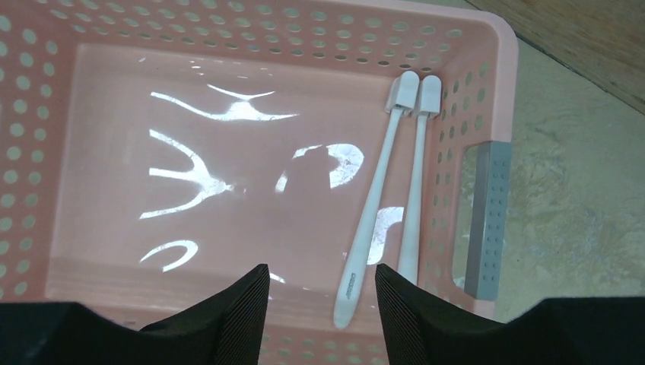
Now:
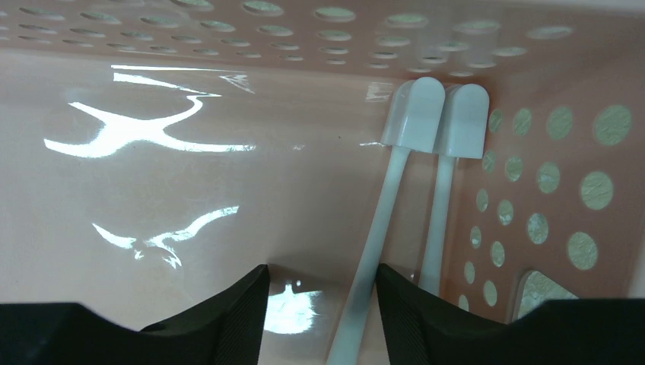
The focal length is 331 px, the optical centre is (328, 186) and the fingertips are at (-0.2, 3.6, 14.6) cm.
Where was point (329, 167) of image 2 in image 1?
[355, 125]
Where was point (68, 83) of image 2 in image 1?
[205, 72]
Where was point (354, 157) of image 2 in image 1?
[369, 119]
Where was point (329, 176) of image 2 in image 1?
[355, 129]
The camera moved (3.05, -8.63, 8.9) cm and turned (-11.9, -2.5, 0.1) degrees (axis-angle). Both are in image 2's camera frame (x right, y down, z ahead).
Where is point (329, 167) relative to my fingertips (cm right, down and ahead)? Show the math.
Same point in image 1: (355, 125)
Lens distortion: small
Corrected for the turn = (355, 125) rotated by (11.9, 2.5, -0.1) degrees = (372, 49)
Disparity in y = 49 - 167 = -118 px
Pixels from centre = 49 - 186 = -137 px
Depth = (focal length * move down - pixels from centre * move ahead) / disparity = (331 * (-8.63) - (-137) * 8.9) / (-118) = (-2856.53 - (-1219.3)) / (-118) = -1637.23 / (-118) = 13.9 cm
Right of the camera = (x - centre x) * depth / focal length = (329 - 328) * 13.9 / 331 = 0.0 cm
Down from the camera = (y - centre y) * depth / focal length = (167 - 186) * 13.9 / 331 = -0.8 cm
From the fingertips = (right, down, depth) - fingertips = (0.0, -0.8, 13.9) - (-0.2, 3.6, 14.6) = (0.2, -4.4, -0.7) cm
If I closed now, would that point be between the fingertips? no
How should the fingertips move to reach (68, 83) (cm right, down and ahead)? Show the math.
Same point in image 1: (205, 72)
Lens distortion: small
Corrected for the turn = (205, 72) rotated by (11.9, 2.5, -0.1) degrees = (210, -9)
Disparity in x = 210 - 68 = 142 px
Pixels from centre = 210 - 328 = -118 px
Depth = (focal length * move right - pixels from centre * move ahead) / disparity = (331 * 3.05 - (-118) * 8.9) / 142 = (1009.55 - (-1050.2)) / 142 = 2059.75 / 142 = 14.5 cm
Right of the camera ~ -11.6 cm
Down from the camera ~ -4.6 cm
From the fingertips = (right, down, depth) - fingertips = (-11.6, -4.6, 14.5) - (-0.2, 3.6, 14.6) = (-11.4, -8.2, -0.1) cm
If I closed now, would that point be between the fingertips? no
